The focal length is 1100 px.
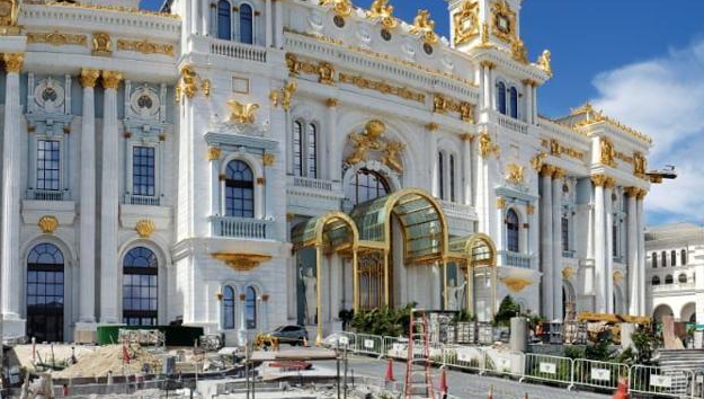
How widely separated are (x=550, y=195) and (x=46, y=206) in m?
31.6

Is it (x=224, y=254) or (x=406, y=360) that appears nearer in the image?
(x=406, y=360)

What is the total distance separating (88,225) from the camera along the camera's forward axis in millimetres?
48698

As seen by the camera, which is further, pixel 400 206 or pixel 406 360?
pixel 400 206

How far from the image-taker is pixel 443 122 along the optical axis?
5914 cm

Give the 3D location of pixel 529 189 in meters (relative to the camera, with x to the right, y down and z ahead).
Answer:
(10.41, -0.56, 63.44)

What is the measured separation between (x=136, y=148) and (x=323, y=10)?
11.8 meters

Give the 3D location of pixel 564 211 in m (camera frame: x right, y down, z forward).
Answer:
(13.85, 0.78, 70.43)

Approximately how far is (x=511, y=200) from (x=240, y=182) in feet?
60.1

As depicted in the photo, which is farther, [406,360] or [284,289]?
[284,289]

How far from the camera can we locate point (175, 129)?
168 feet

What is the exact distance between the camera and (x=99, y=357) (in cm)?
3362

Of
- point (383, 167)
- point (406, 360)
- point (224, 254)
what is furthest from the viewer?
point (383, 167)

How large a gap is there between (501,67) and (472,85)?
3.11 metres

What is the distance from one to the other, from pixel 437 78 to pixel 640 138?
23862 millimetres

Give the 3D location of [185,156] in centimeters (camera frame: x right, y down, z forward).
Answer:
(-733, -193, 4935)

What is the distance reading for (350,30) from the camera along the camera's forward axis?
5658 cm

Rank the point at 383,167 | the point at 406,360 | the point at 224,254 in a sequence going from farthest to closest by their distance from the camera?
the point at 383,167
the point at 224,254
the point at 406,360

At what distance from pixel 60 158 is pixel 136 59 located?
5551 millimetres

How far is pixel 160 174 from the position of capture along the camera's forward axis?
5109 cm

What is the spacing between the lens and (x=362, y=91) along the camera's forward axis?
55.8 m

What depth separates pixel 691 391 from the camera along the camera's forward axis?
32.7m

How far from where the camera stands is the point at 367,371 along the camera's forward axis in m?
36.7
